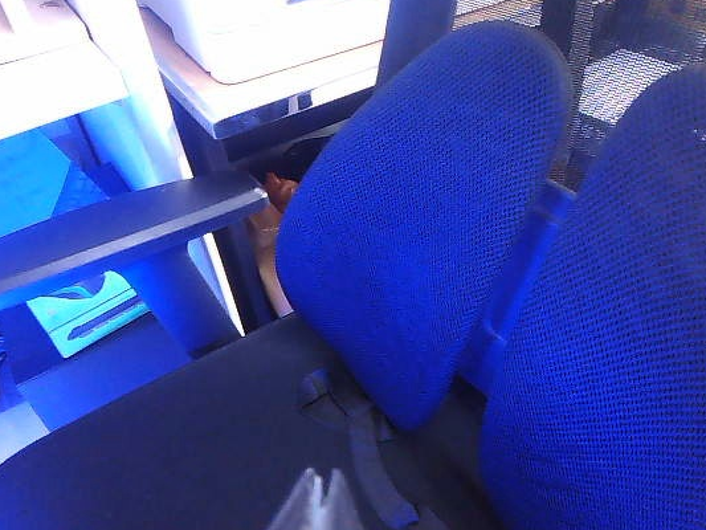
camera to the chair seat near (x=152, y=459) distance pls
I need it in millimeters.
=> 547 mm
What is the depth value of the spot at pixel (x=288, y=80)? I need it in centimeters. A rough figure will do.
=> 60 cm
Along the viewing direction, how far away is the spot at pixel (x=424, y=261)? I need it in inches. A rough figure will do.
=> 17 in
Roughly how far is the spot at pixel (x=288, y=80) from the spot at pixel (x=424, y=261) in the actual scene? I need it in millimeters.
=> 280 mm
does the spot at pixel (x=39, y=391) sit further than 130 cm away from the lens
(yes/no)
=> No
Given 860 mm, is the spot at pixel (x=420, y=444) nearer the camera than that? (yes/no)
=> Yes
